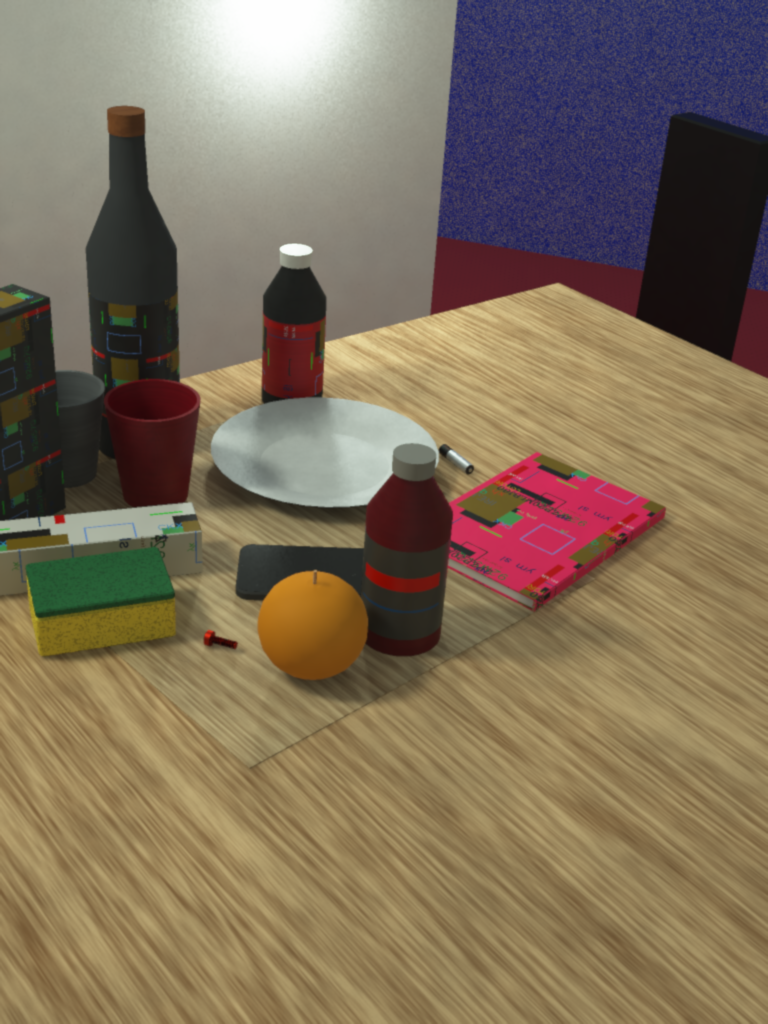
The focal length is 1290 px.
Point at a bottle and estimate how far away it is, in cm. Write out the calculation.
Pixel: (131, 272)
Opposite edges: (122, 106), (138, 379)
Size in the image = sqrt((138 - 122)**2 + (379 - 106)**2) = 273 px
Real size ~ 22.5 cm
Distance from the camera = focal length * real size / size in the image = 1290 * 22.5 / 273 = 106.3 cm
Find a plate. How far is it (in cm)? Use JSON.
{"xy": [314, 449], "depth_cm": 119.2}
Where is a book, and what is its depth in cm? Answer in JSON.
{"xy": [542, 528], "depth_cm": 108.4}
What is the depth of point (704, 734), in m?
0.888
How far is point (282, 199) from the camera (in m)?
1.598
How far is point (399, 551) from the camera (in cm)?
89.3
